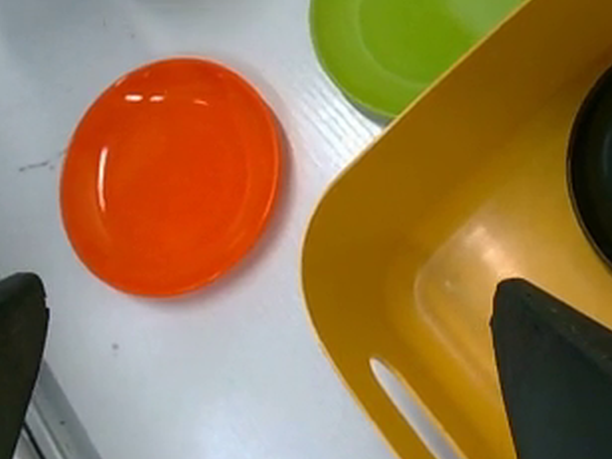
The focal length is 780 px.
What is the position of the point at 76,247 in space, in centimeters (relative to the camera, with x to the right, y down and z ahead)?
(-14.3, 1.1, 48.6)

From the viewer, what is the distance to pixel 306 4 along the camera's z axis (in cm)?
48.6

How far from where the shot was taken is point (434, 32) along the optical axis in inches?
17.76

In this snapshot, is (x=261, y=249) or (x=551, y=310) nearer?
(x=551, y=310)

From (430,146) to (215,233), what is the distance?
0.157 meters

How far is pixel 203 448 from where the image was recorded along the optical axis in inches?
17.85

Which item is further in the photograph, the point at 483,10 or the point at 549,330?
the point at 483,10

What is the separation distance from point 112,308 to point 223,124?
135 millimetres

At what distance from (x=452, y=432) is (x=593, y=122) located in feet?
0.561

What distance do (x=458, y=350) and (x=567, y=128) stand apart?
132 mm

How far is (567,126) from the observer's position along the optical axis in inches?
16.36

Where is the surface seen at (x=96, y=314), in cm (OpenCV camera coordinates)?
(-13.2, 5.3, 49.2)

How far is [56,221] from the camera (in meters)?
0.515

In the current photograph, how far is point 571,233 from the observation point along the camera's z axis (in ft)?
1.342

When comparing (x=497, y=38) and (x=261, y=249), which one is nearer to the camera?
(x=497, y=38)

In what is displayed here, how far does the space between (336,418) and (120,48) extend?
0.283 m

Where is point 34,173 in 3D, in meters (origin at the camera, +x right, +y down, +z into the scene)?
(-0.185, -0.038, 0.528)

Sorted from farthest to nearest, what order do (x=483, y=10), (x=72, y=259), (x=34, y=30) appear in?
1. (x=34, y=30)
2. (x=72, y=259)
3. (x=483, y=10)

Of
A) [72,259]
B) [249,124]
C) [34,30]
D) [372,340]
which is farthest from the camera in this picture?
[34,30]

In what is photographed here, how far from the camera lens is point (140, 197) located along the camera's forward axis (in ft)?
1.614

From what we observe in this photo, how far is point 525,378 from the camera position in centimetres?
13.0

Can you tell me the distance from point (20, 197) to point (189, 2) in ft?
0.574

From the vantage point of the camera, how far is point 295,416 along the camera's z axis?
44.0cm
